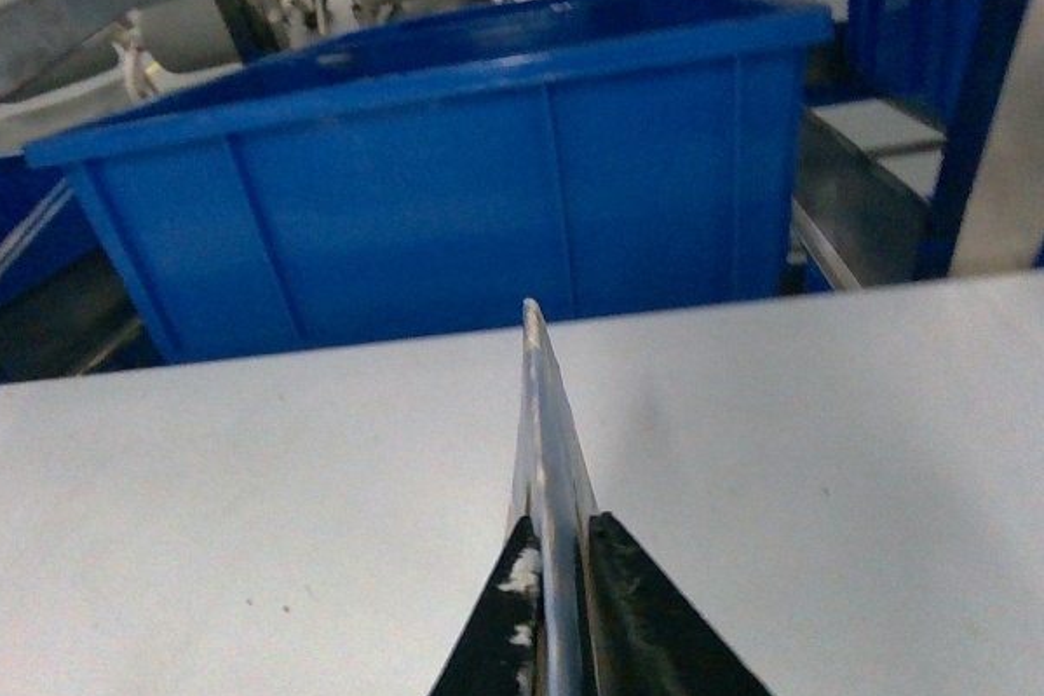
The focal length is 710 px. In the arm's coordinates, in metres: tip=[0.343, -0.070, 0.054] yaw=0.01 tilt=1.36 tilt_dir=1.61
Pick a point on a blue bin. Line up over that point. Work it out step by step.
Blue bin: pixel (581, 149)
Spot straight below the gripper: (565, 543)
Error right in the image ≈ 0.021 m
Error up in the image ≈ 0.318 m
Image right, in the arm's axes = (cos(yaw), sin(yaw)) = (cos(0.01), sin(0.01)) = (1.000, 0.010)
Image up, in the arm's axes = (-sin(yaw), cos(yaw)) = (-0.010, 1.000)
Move = error right · image right + error up · image up = 0.021 · (1.000, 0.010) + 0.318 · (-0.010, 1.000) = (0.018, 0.318) m
New position = tip + move = (0.343, -0.070) + (0.018, 0.318) = (0.361, 0.248) m
Length of the move = √(0.018² + 0.318²) = 0.319 m
Lined up already (within 0.02 m)? 0.319 ≥ 0.02, so no
